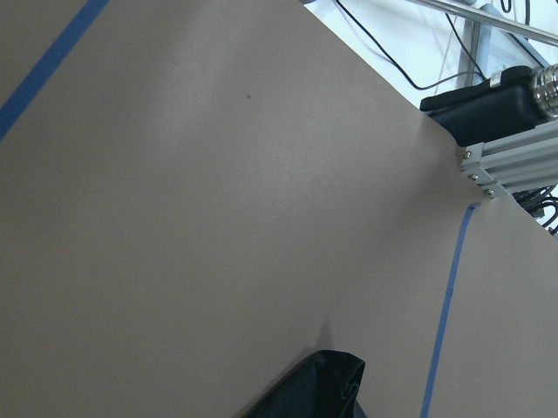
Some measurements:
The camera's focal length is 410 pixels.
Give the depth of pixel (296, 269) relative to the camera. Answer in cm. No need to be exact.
Estimated at 32 cm.
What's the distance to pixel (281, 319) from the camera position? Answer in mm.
Looks like 305 mm.
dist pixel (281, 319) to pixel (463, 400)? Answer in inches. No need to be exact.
That's roughly 9 in.
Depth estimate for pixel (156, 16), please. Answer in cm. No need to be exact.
About 29 cm.
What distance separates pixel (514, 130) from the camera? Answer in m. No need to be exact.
Around 0.42 m.
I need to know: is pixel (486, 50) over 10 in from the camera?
Yes.
